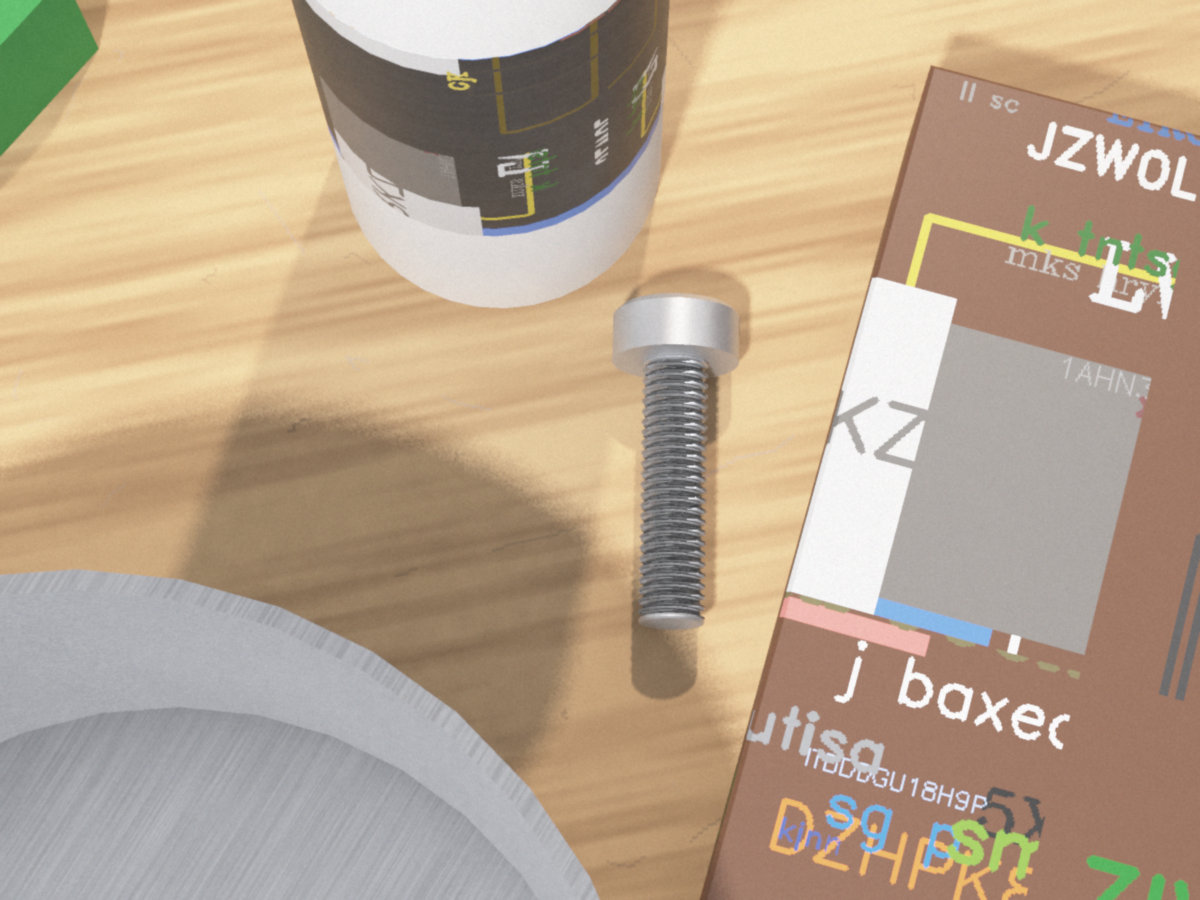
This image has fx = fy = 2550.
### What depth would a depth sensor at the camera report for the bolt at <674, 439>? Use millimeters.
450 millimetres

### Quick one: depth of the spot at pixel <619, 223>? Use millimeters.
457 millimetres

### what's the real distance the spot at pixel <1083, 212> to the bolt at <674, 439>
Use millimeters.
81 millimetres

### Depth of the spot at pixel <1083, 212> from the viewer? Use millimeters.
437 millimetres

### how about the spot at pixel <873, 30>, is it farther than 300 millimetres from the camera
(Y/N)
Y

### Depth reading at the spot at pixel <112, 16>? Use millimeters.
488 millimetres

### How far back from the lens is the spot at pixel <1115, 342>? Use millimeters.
431 millimetres

